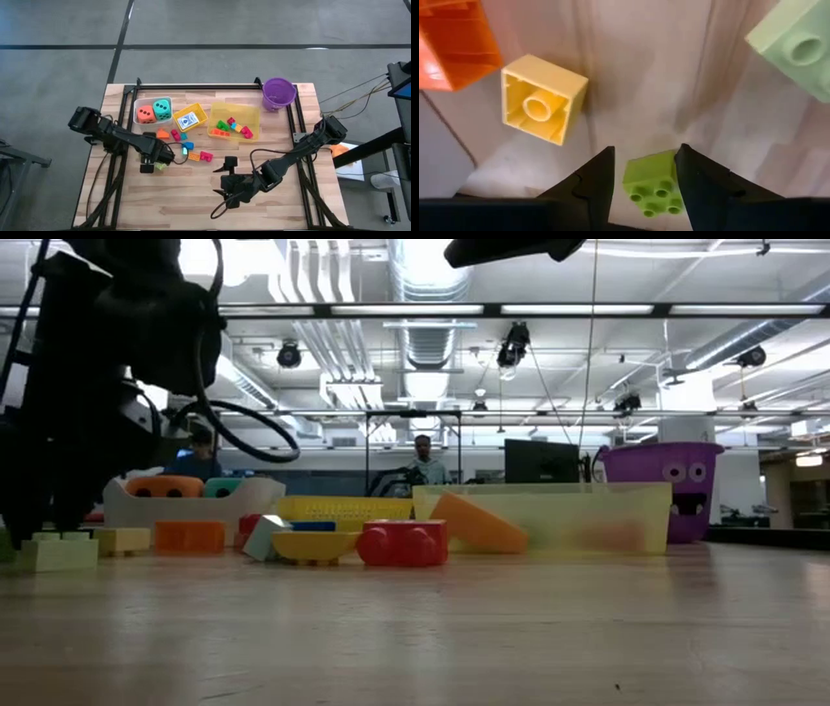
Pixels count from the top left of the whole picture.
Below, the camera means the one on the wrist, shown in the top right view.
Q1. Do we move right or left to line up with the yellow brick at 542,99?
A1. left

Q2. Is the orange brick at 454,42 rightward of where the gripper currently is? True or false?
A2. False.

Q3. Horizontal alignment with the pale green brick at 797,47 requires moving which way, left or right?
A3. right

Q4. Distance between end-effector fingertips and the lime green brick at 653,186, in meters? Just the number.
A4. 0.021

